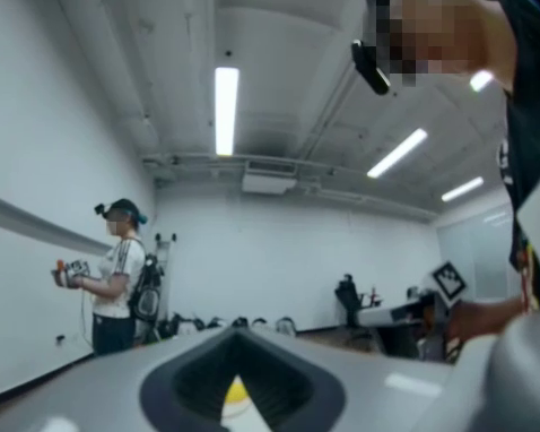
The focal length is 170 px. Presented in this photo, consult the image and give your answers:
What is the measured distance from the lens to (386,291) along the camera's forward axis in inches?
144.44

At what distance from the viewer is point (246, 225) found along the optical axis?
10.841 ft

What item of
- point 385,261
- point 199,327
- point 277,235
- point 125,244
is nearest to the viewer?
point 125,244

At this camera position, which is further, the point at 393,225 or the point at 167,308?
the point at 393,225

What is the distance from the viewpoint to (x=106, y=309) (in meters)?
0.57

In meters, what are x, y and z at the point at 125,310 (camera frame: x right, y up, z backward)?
(-0.789, -0.512, -0.640)

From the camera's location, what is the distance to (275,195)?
3716 mm

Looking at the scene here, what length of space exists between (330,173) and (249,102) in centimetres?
175.8

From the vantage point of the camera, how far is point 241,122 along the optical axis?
8.621ft

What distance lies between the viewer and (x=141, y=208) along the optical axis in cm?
243.6

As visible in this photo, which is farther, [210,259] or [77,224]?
[210,259]

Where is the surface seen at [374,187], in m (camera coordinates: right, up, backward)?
(2.670, 0.781, -4.224)

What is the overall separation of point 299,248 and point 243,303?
1553 millimetres

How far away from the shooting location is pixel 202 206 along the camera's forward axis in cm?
320.8

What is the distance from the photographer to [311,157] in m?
3.62

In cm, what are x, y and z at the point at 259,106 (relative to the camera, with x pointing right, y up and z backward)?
(-10.7, 163.8, -241.1)

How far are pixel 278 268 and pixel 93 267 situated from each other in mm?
2969

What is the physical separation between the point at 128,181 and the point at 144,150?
0.60m

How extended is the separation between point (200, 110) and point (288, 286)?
10.731 ft

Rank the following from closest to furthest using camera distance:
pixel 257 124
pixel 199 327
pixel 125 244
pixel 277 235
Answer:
1. pixel 125 244
2. pixel 199 327
3. pixel 257 124
4. pixel 277 235

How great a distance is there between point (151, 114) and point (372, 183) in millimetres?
4801

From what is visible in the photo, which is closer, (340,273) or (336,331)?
(336,331)

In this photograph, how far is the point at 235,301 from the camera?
2.74 metres
